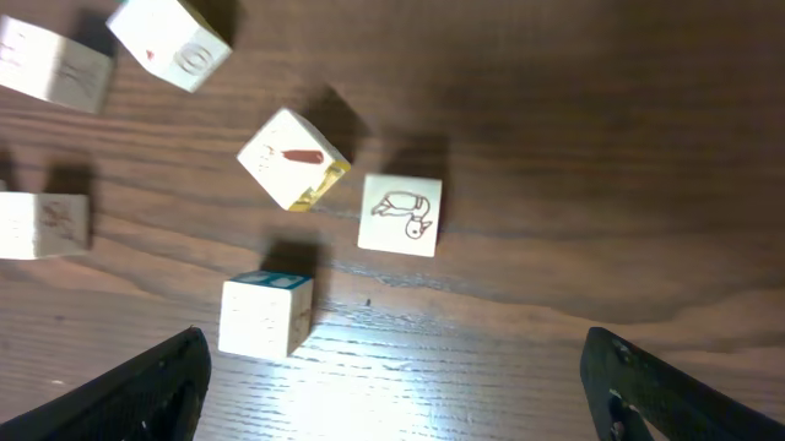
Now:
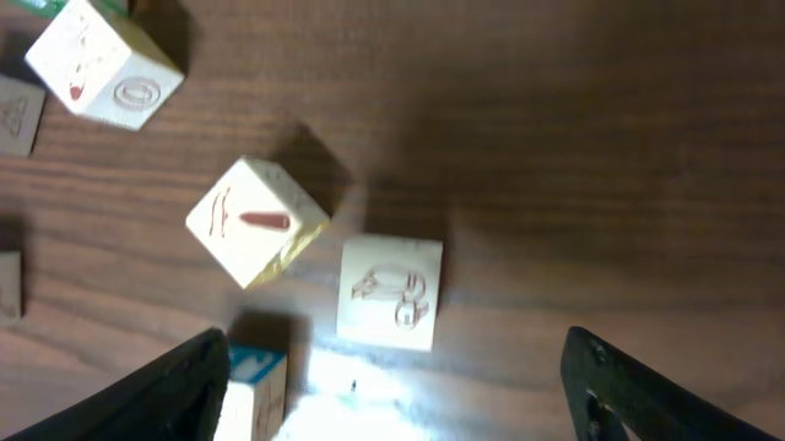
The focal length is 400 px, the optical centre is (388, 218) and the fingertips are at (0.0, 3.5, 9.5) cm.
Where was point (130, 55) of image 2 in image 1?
[194, 26]
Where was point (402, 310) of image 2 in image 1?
[411, 223]
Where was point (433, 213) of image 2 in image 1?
[435, 159]
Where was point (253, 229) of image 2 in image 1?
[293, 162]
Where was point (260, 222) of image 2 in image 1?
[298, 158]
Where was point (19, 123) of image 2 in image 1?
[92, 85]
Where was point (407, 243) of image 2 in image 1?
[415, 178]
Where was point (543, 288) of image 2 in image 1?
[526, 219]
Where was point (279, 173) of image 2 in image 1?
[310, 124]
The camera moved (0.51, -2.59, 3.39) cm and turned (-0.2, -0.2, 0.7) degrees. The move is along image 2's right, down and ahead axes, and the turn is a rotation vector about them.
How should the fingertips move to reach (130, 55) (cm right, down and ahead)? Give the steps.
Same point in image 1: (194, 26)
Lens distortion: small
Without the rotation = (194, 26) rotated by (0.2, 0.2, -0.7) degrees = (193, 27)
Disparity in x = 193 - 130 = 63 px
Pixels from centre = 193 - 388 = -195 px
Depth = (focal length · move right - pixels from centre · move ahead) / disparity = (400 · 0.51 - (-195) · 3.39) / 63 = (204 - (-661.05)) / 63 = 865.05 / 63 = 13.7 cm
Right of the camera ≈ -9.0 cm
Down from the camera ≈ -5.7 cm
Offset = (right, down, depth) - fingertips = (-9.0, -5.7, 13.7) - (0.0, 3.5, 9.5) = (-9.0, -9.2, 4.2) cm
If I closed now, would that point be between the fingertips? no
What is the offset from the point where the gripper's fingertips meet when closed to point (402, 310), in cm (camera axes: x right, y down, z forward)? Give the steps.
Same point in image 1: (411, 223)
Lens distortion: small
Without the rotation = (411, 223) rotated by (0.2, 0.2, -0.7) degrees = (412, 221)
Disparity in y = 221 - 310 = -89 px
Pixels from centre = 221 - 218 = 3 px
Depth = (focal length · move down - pixels from centre · move ahead) / disparity = (400 · (-2.59) - 3 · 3.39) / (-89) = (-1036 - 10.17) / (-89) = -1046.17 / (-89) = 11.8 cm
Right of the camera = (x - centre x) · depth / focal length = (402 - 388) · 11.8 / 400 = 0.4 cm
Down from the camera = (y - centre y) · depth / focal length = (310 - 218) · 11.8 / 400 = 2.7 cm
Offset = (right, down, depth) - fingertips = (0.4, 2.7, 11.8) - (0.0, 3.5, 9.5) = (0.4, -0.8, 2.3) cm
If I closed now, would that point be between the fingertips? no
